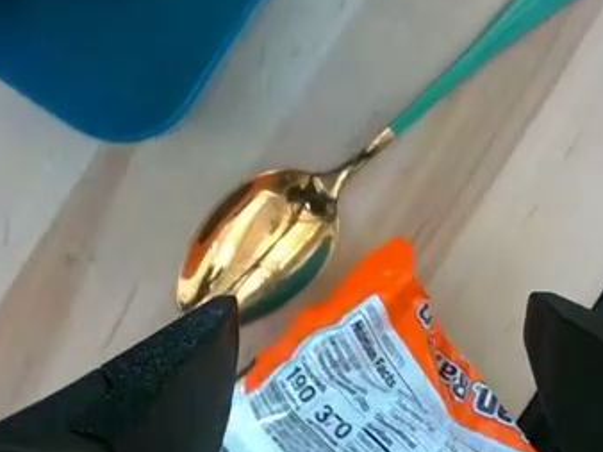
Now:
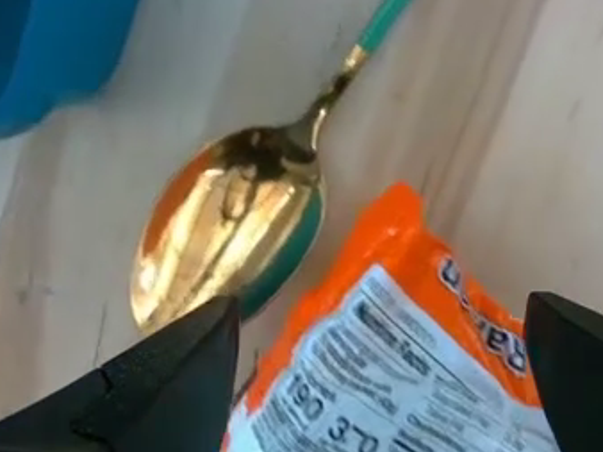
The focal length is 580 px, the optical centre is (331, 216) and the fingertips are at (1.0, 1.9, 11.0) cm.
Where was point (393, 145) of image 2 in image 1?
[395, 208]
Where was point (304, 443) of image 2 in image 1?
[294, 420]
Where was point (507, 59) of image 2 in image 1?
[492, 164]
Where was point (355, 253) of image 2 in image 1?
[358, 283]
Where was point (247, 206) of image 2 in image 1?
[290, 224]
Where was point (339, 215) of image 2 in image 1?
[346, 252]
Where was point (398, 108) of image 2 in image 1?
[405, 182]
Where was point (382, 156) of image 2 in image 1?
[385, 215]
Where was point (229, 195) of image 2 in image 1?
[276, 213]
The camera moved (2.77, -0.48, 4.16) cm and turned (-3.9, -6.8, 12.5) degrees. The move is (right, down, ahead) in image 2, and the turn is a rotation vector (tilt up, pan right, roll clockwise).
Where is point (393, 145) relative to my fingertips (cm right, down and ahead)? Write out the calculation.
Same point in image 1: (395, 208)
Lens distortion: small
With the camera's turn undone = (395, 208) rotated by (3.9, 6.8, -12.5) degrees = (458, 146)
Disparity in x = 458 - 393 = 65 px
Pixels from centre = 458 - 331 = 127 px
Depth = (focal length × move right - pixels from centre × move ahead) / disparity = (580 × 2.77 - 127 × 4.16) / 65 = (1606.6 - 528.32) / 65 = 1078.28 / 65 = 16.6 cm
Right of the camera = (x - centre x) × depth / focal length = (393 - 331) × 16.6 / 580 = 1.8 cm
Down from the camera = (y - centre y) × depth / focal length = (145 - 216) × 16.6 / 580 = -2.0 cm
Offset = (right, down, depth) - fingertips = (1.8, -2.0, 16.6) - (1.0, 1.9, 11.0) = (0.8, -3.9, 5.6) cm
Between the fingers? no
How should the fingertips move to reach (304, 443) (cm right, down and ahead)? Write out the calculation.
Same point in image 1: (294, 420)
Lens distortion: small
With the camera's turn undone = (294, 420) rotated by (3.9, 6.8, -12.5) degrees = (402, 373)
Disparity in x = 402 - 304 = 98 px
Pixels from centre = 402 - 331 = 71 px
Depth = (focal length × move right - pixels from centre × move ahead) / disparity = (580 × 2.77 - 71 × 4.16) / 98 = (1606.6 - 295.36) / 98 = 1311.24 / 98 = 13.4 cm
Right of the camera = (x - centre x) × depth / focal length = (304 - 331) × 13.4 / 580 = -0.6 cm
Down from the camera = (y - centre y) × depth / focal length = (443 - 216) × 13.4 / 580 = 5.2 cm
Offset = (right, down, depth) - fingertips = (-0.6, 5.2, 13.4) - (1.0, 1.9, 11.0) = (-1.6, 3.3, 2.4) cm
Between the fingers? no
